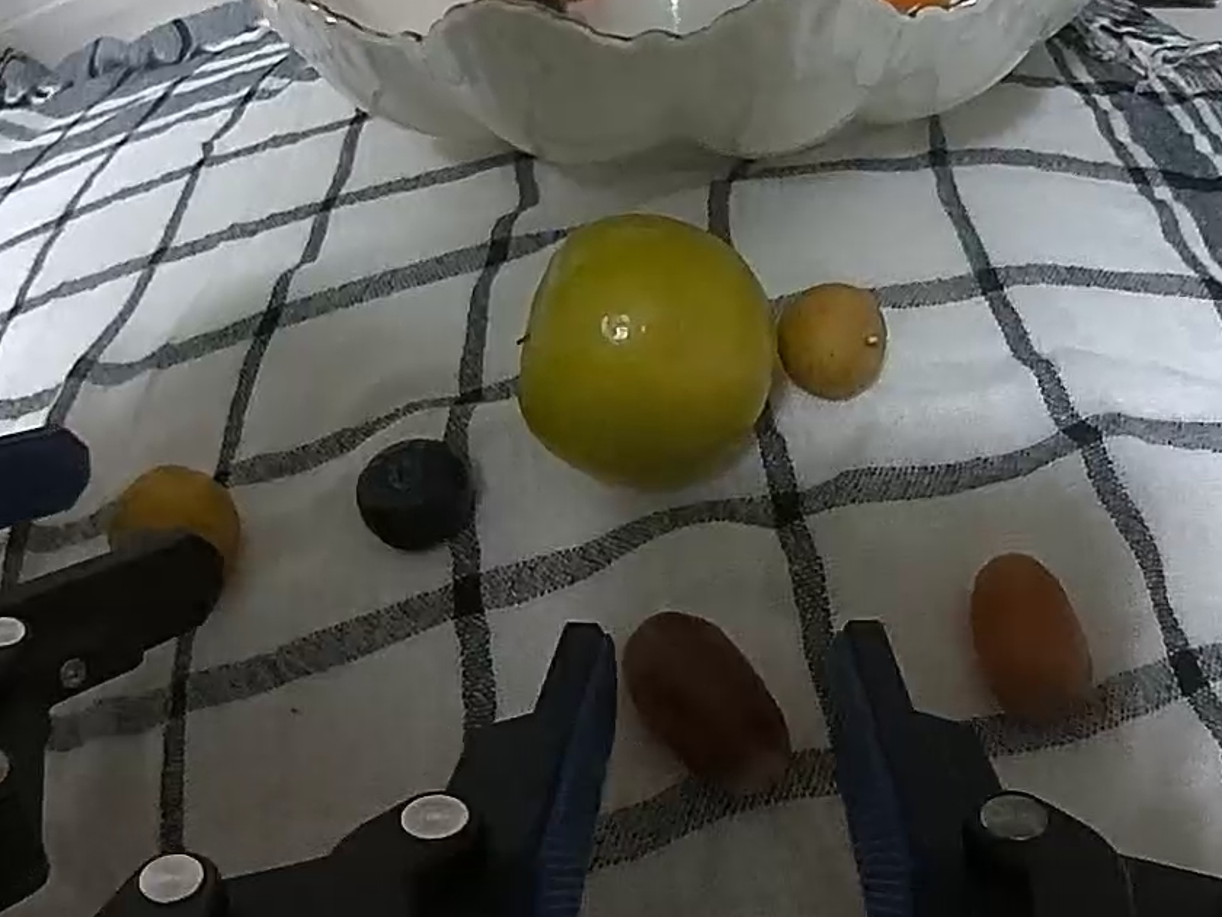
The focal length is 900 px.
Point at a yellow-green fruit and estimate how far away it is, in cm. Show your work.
Location: (648, 352)
Edge pixels: (621, 482), (677, 222)
Size in the image = √((677 − 621)² + (482 − 222)²) = 266 px
Actual size ≈ 4.6 cm
Distance from the camera = focal length × actual size ÷ size in the image = 900 × 4.6 ÷ 266 = 15.6 cm
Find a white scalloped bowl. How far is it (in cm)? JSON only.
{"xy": [704, 37], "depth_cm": 16.7}
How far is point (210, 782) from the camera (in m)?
0.13
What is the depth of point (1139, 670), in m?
0.14
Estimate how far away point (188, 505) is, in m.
0.15
